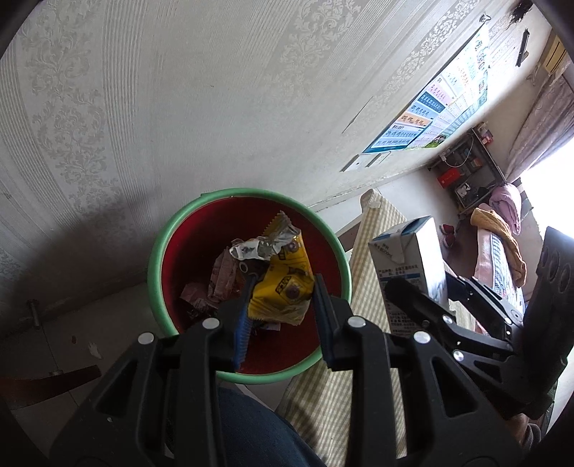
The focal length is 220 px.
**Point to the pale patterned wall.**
[179, 108]

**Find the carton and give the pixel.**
[409, 259]

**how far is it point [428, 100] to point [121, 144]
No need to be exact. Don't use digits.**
Seventy-four centimetres.

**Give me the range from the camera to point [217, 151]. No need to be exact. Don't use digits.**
Thirty centimetres.

